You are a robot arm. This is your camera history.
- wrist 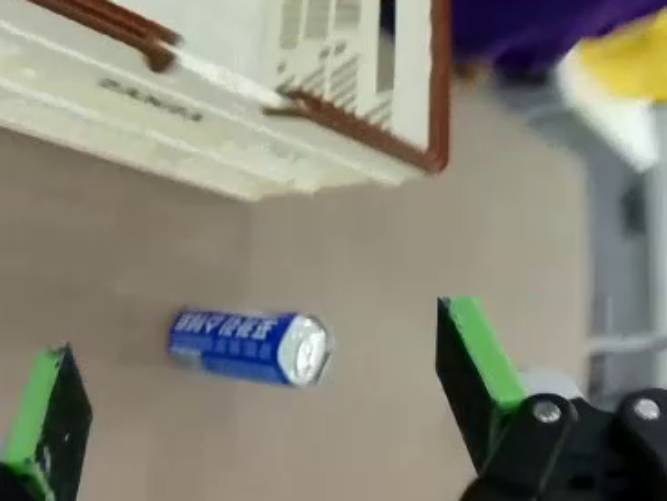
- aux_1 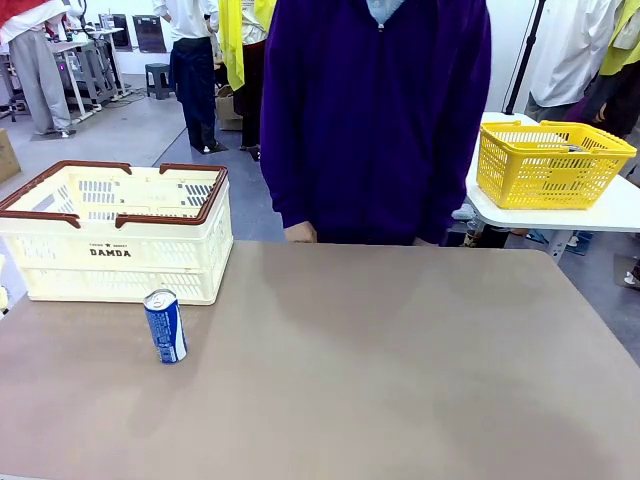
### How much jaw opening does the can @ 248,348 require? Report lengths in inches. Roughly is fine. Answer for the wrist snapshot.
2 inches.

